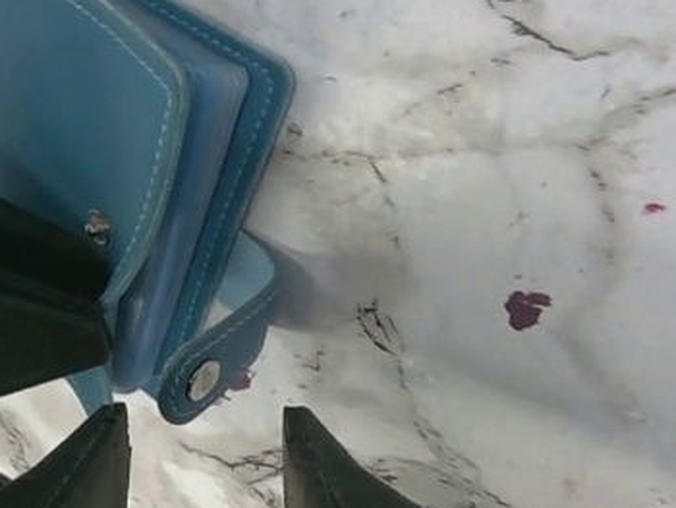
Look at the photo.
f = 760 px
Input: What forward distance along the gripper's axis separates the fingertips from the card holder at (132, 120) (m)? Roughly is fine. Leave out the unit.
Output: 0.05
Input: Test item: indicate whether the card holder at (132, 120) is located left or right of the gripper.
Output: left
